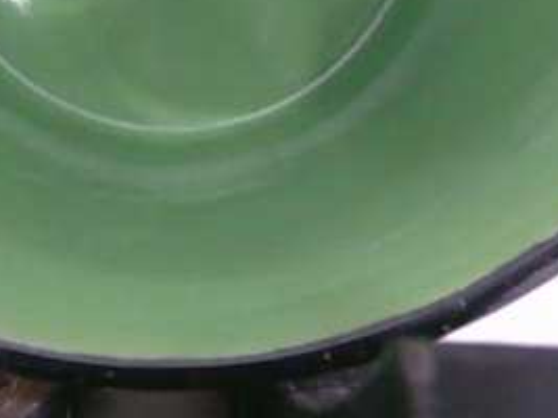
Next, the distance between the point at <67, 67> and the point at <34, 26>. Give it in cm. Format: JSON -> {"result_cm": 1.0}
I'm checking: the point at <34, 26> further than 22 centimeters from the camera? Format: JSON -> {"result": false}
Depth check: which is nearer the camera, the point at <193, 13> or the point at <214, 362>? Format: JSON -> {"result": "point at <214, 362>"}
Along the viewing direction, how far away is the point at <201, 109> in cm? Format: JSON -> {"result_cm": 16.1}
